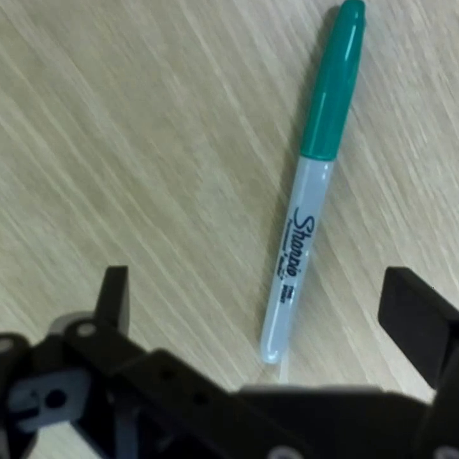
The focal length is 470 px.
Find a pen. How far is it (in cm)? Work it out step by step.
Position in the image: (336, 78)
Edges: (294, 177), (328, 184)
Size in the image = sqrt((328 - 294)^2 + (184 - 177)^2) = 35 px
Real size: about 1.2 cm
Distance from the camera = focal length * real size / size in the image = 470 * 1.2 / 35 = 16.1 cm
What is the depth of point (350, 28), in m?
0.148
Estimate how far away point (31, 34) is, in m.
0.152
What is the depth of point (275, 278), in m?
0.185
